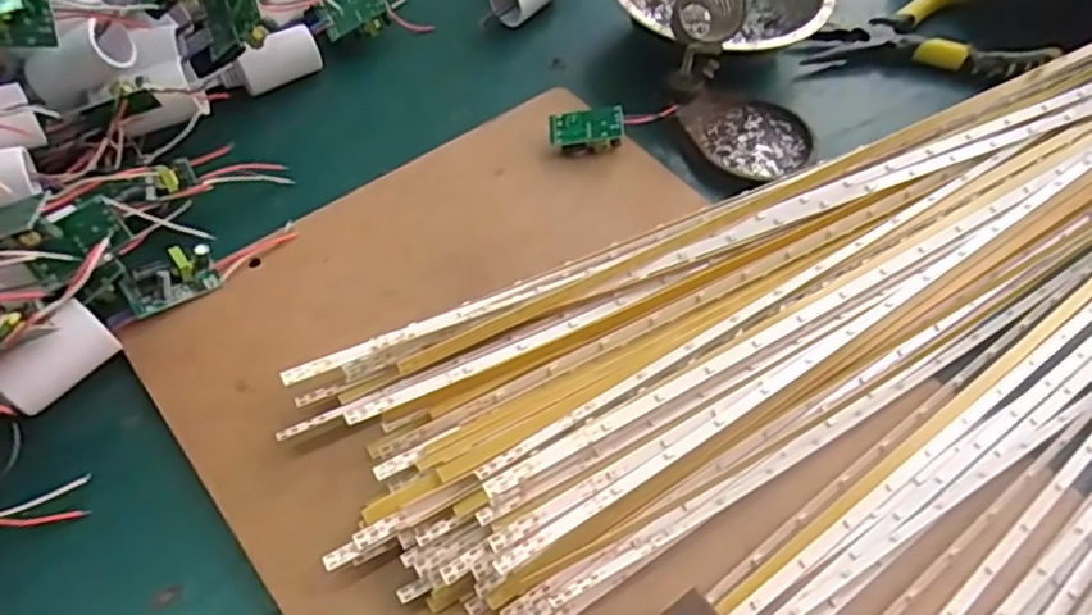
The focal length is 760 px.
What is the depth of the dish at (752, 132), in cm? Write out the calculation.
Edges: (675, 116), (813, 139)
Physical size ≈ 7.6 cm
Apparent size = √((813 − 675)² + (139 − 116)²) = 140 px
Depth = focal length × physical size / apparent size = 760 × 7.6 / 140 = 41.3 cm
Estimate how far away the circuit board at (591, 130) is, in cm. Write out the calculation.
Edges: (548, 135), (625, 127)
Physical size ≈ 4.1 cm
Apparent size = √((625 − 548)² + (135 − 127)²) = 77 px
Depth = focal length × physical size / apparent size = 760 × 4.1 / 77 = 40.5 cm
